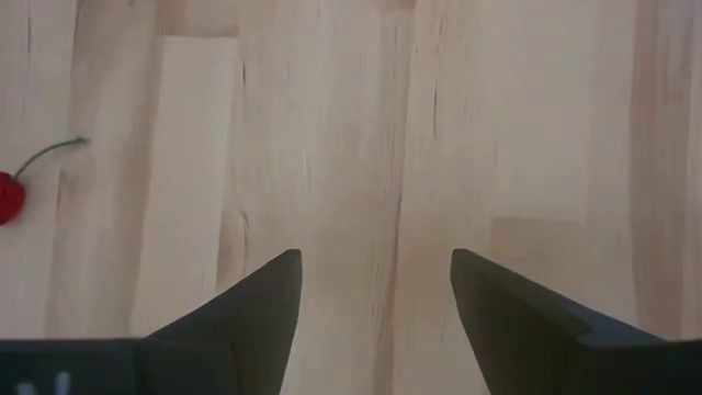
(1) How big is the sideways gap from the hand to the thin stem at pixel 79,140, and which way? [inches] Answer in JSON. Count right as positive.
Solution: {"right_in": -6.3}
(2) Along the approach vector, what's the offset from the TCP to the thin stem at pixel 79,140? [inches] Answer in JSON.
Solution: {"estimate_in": 3.9}
